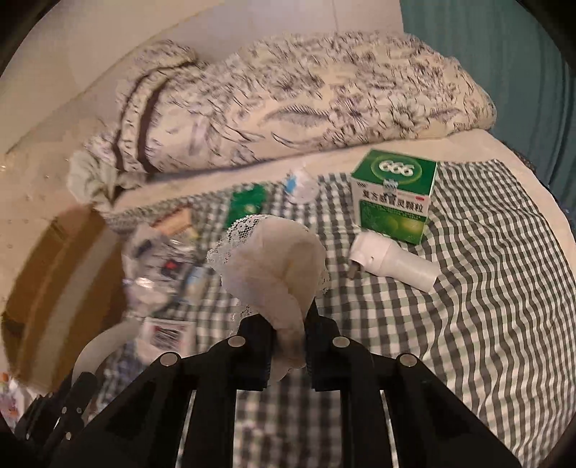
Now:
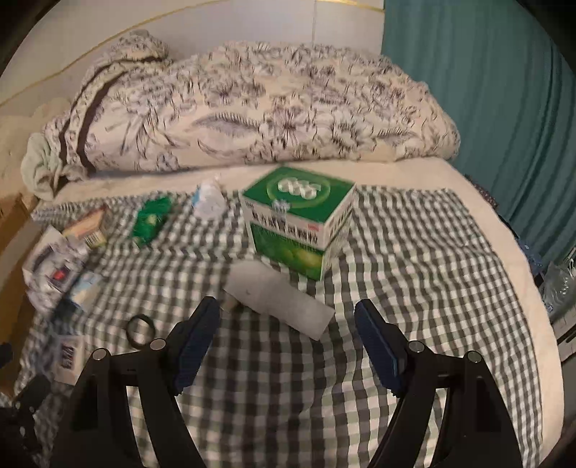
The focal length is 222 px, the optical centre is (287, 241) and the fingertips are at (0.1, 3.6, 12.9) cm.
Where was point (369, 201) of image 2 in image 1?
[439, 176]
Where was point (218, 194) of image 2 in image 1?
[311, 180]
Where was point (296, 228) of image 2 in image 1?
[404, 201]
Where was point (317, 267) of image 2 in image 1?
[418, 232]
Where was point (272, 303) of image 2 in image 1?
[391, 266]
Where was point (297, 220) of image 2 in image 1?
[406, 194]
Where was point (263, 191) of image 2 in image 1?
[370, 173]
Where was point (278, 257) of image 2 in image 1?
[382, 228]
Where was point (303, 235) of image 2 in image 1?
[410, 206]
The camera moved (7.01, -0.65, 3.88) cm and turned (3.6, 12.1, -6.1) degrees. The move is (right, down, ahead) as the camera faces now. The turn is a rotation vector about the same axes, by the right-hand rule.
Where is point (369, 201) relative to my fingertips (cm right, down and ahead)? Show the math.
Match in image 1: (439, 176)
Lens distortion: too large to triangulate
Depth by eye ≈ 30.0 cm
Right of the camera ≈ 11.8 cm
Down from the camera ≈ -5.7 cm
Offset = (right, down, depth) - fingertips = (11.8, -5.7, 30.0) - (0.1, 3.6, 12.9) = (11.7, -9.3, 17.1) cm
Would the fingertips close on that exact spot? no
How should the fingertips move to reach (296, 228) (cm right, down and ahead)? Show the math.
Match in image 1: (404, 201)
Lens distortion: too large to triangulate
Depth by eye ≈ 18.4 cm
Right of the camera = (x - centre x) · depth / focal length = (296 - 287) · 18.4 / 222 = 0.7 cm
Down from the camera = (y - centre y) · depth / focal length = (228 - 241) · 18.4 / 222 = -1.1 cm
Offset = (right, down, depth) - fingertips = (0.7, -1.1, 18.4) - (0.1, 3.6, 12.9) = (0.6, -4.7, 5.5) cm
Would the fingertips close on that exact spot? no
